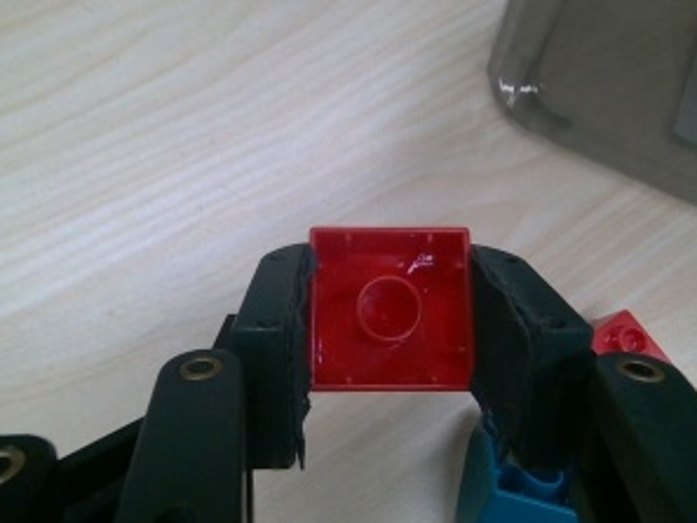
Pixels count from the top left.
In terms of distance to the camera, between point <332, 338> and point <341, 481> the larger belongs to point <341, 481>.
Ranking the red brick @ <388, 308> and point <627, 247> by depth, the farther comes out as point <627, 247>.
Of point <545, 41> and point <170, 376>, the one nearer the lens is point <170, 376>.
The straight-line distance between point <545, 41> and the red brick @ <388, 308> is 6.3in.
